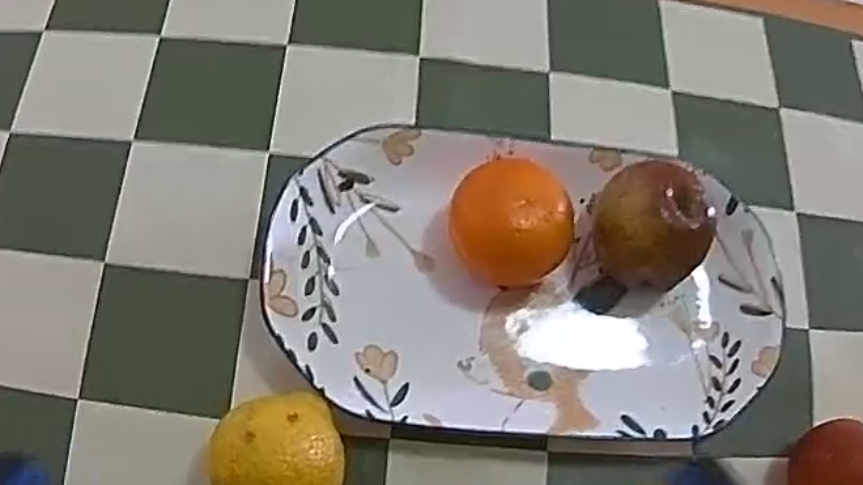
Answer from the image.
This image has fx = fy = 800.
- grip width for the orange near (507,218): 2.4 in.
